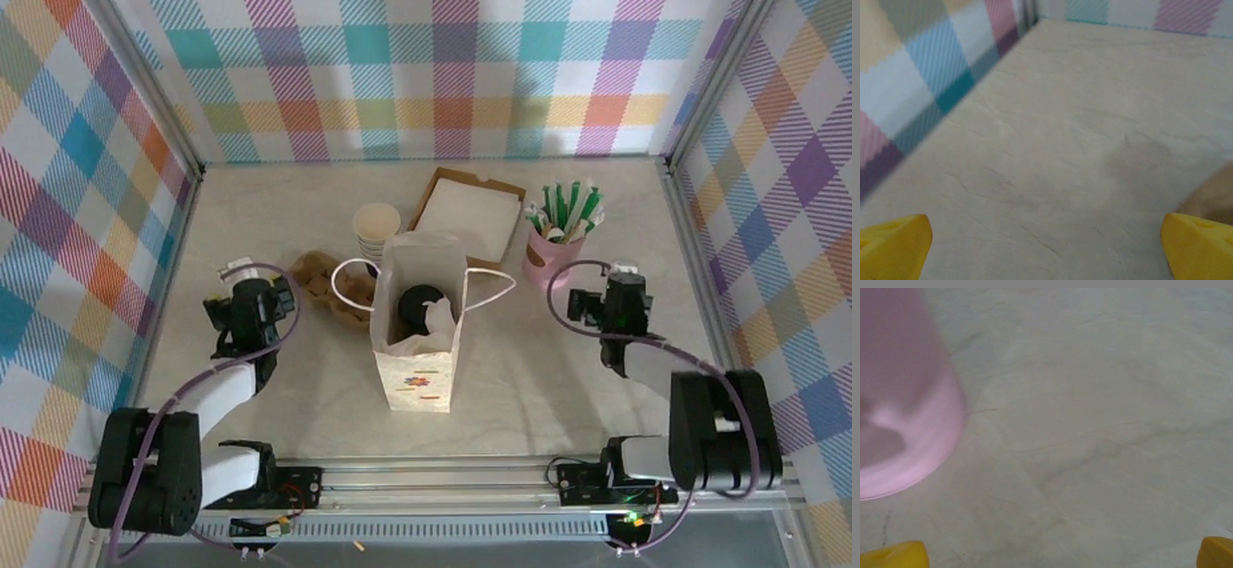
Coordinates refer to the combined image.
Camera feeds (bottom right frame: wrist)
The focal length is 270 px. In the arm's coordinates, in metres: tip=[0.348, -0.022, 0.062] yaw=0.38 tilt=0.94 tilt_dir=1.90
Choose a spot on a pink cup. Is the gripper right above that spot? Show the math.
Pink cup: at (890, 418)
Spot straight below the gripper: (1055, 566)
Gap right in the picture ≈ -0.070 m
Gap up in the picture ≈ 0.052 m
Picture right, in the arm's axes = (cos(yaw), sin(yaw)) = (cos(0.38), sin(0.38)) = (0.929, 0.371)
Picture up, in the arm's axes = (-sin(yaw), cos(yaw)) = (-0.371, 0.929)
Move = gap right × picture right + gap up × picture up = -0.070 × (0.929, 0.371) + 0.052 × (-0.371, 0.929) = (-0.084, 0.022) m
Goal = tip + move = (0.348, -0.022) + (-0.084, 0.022) = (0.264, 0.000) m
Distance to move = √((-0.084)² + 0.022²) = 0.087 m
Lined up (within 0.02 m)? 0.087 ≥ 0.02, so no
